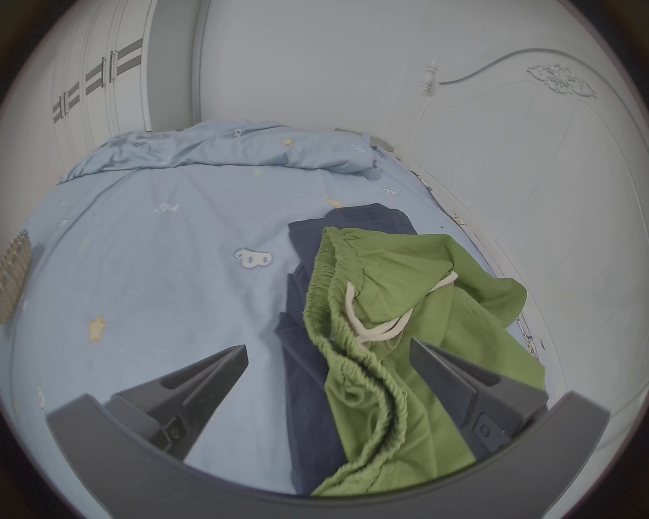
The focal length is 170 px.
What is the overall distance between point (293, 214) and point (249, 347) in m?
0.224

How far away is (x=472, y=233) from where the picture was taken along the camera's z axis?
40.5cm

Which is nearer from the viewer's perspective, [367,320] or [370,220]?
[367,320]

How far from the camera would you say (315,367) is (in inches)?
5.75

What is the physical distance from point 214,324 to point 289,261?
0.121 metres

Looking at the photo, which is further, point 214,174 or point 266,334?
point 214,174

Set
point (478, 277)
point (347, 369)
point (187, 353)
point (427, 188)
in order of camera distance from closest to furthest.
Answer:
point (347, 369), point (187, 353), point (478, 277), point (427, 188)

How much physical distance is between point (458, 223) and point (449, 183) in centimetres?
21.3

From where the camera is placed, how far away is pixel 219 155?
40.0cm

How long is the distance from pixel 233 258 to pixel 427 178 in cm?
78.9

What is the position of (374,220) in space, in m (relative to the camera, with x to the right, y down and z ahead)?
(0.095, -0.073, 0.315)

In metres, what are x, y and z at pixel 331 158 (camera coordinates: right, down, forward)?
(0.025, -0.288, 0.458)

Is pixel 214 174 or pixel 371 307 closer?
pixel 371 307

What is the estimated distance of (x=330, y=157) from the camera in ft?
1.504

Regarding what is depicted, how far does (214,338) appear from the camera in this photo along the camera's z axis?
0.489 feet

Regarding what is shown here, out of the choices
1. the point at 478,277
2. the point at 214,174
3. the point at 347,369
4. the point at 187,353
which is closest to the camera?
the point at 347,369

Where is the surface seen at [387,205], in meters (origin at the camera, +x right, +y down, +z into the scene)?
(0.156, -0.130, 0.399)

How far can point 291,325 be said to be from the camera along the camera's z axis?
0.173 meters

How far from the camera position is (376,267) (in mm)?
170

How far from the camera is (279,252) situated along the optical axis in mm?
239

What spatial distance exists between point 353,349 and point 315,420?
8.2cm

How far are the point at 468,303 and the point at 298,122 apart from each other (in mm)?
1519

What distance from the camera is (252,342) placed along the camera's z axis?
156 millimetres
